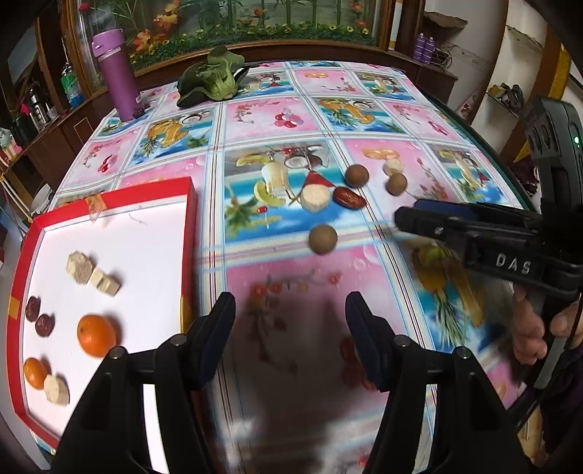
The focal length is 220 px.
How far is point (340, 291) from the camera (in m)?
0.154
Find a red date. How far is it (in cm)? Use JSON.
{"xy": [349, 202], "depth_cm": 18.6}
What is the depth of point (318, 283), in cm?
15.7
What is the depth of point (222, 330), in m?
0.091
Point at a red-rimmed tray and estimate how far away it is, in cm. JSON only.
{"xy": [190, 233], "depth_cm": 16.0}
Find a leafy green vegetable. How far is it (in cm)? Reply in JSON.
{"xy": [211, 78], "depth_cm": 27.3}
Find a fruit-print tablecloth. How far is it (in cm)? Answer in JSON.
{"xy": [262, 120], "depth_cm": 27.4}
